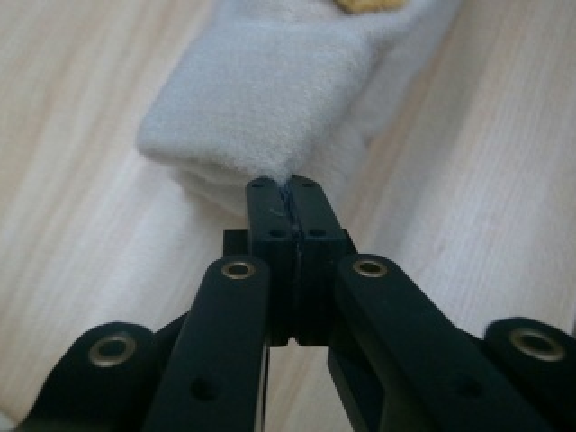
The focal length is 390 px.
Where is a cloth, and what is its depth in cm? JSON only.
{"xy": [276, 103], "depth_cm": 13.4}
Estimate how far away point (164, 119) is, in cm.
14.6
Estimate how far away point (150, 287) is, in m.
0.169
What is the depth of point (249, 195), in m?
0.104
